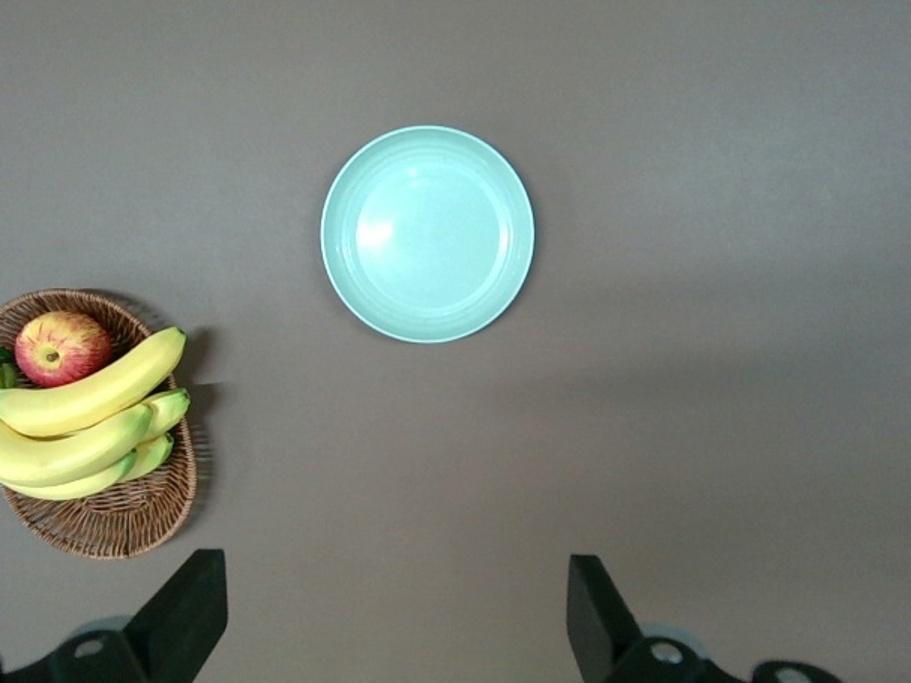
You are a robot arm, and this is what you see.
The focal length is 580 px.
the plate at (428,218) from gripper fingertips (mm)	443
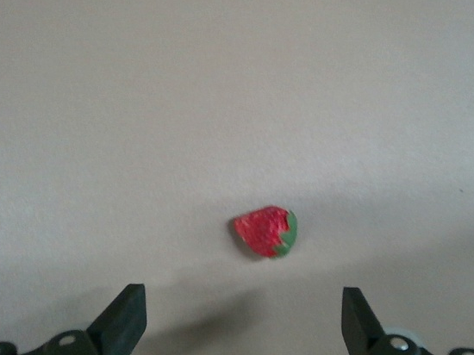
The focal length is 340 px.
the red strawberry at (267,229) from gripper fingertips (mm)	44
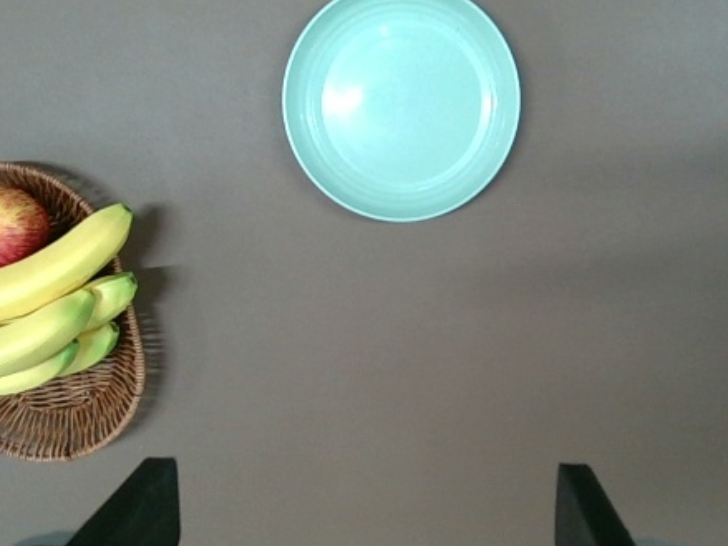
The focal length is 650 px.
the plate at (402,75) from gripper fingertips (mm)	443
